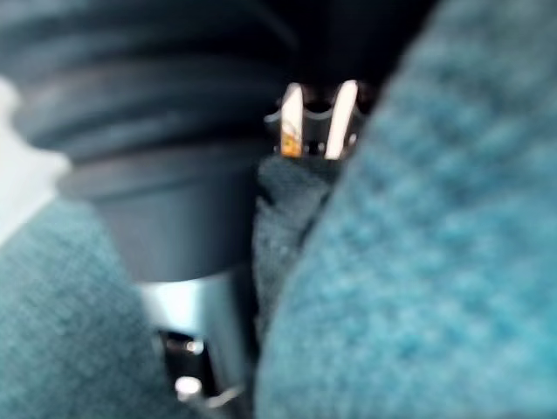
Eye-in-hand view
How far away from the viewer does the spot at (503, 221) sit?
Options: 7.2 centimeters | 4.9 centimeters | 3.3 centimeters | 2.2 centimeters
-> 3.3 centimeters
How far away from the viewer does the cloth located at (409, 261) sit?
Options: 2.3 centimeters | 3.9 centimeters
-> 3.9 centimeters
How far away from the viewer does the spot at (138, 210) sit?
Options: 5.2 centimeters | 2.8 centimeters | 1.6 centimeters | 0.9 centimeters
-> 5.2 centimeters
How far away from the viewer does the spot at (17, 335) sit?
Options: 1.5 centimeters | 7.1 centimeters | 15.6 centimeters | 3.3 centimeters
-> 7.1 centimeters
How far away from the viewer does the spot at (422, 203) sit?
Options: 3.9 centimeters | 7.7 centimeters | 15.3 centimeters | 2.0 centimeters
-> 3.9 centimeters
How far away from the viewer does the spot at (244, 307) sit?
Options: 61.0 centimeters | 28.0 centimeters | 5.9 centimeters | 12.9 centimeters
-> 5.9 centimeters
